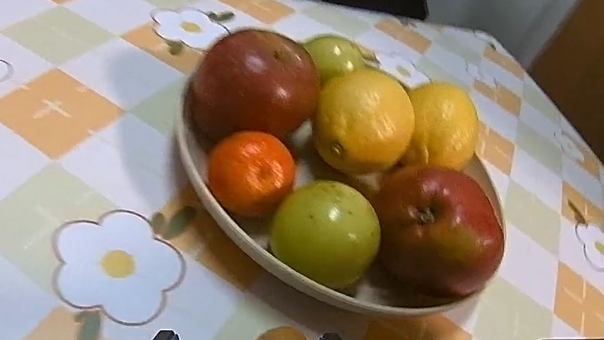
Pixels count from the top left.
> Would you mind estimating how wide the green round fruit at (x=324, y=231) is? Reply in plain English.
45 millimeters
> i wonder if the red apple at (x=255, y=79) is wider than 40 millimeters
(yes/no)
Yes
